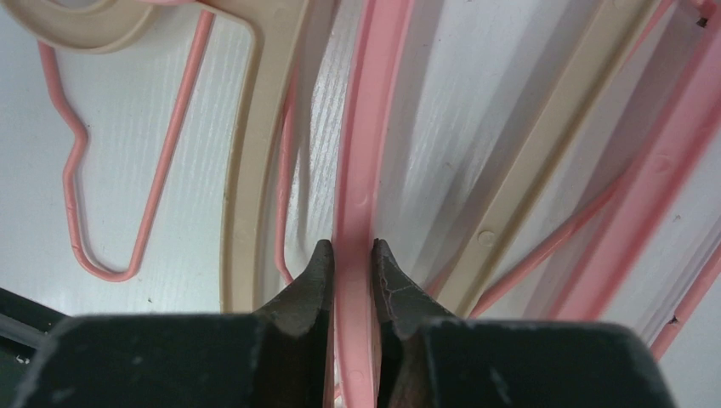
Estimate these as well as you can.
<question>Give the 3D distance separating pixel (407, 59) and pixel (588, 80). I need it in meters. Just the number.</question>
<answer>0.063</answer>
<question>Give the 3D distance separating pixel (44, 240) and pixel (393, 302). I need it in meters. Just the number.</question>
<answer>0.209</answer>
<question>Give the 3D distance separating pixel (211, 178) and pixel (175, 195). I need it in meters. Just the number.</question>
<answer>0.022</answer>
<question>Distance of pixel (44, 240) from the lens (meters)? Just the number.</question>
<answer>0.196</answer>
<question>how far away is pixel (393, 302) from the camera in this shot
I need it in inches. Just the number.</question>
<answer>3.3</answer>
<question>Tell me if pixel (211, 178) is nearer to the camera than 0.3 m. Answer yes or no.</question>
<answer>Yes.</answer>
